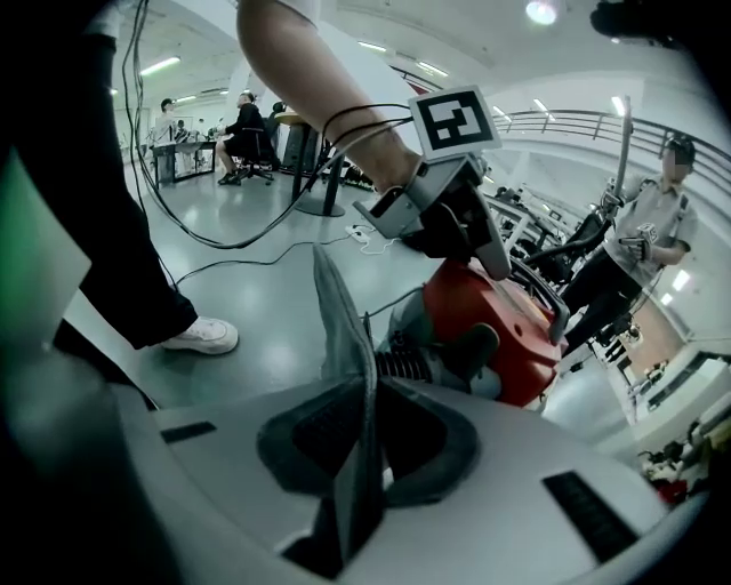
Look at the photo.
Input: From the viewpoint of this shot, is the spot at (354, 184) under 810 centimetres away?
A: Yes B: No
Output: A
Input: The spot at (282, 230) — depth?
A: 31 centimetres B: 58 centimetres C: 199 centimetres D: 107 centimetres
Output: D
Input: Is it the spot at (355, 187) or the spot at (407, 264) that's closer to the camera?
A: the spot at (407, 264) B: the spot at (355, 187)
Output: A
Input: What is the true 3D distance from the spot at (354, 184) to the spot at (289, 216)?
A: 140 centimetres B: 263 centimetres C: 494 centimetres
Output: B
Input: How far off is the spot at (291, 355) from whoever took this picture?
A: 197 centimetres B: 101 centimetres C: 26 centimetres D: 52 centimetres
Output: D
Input: What's the distance to the spot at (289, 216) from the camera position?
A: 1315 centimetres B: 603 centimetres C: 127 centimetres D: 276 centimetres
Output: C
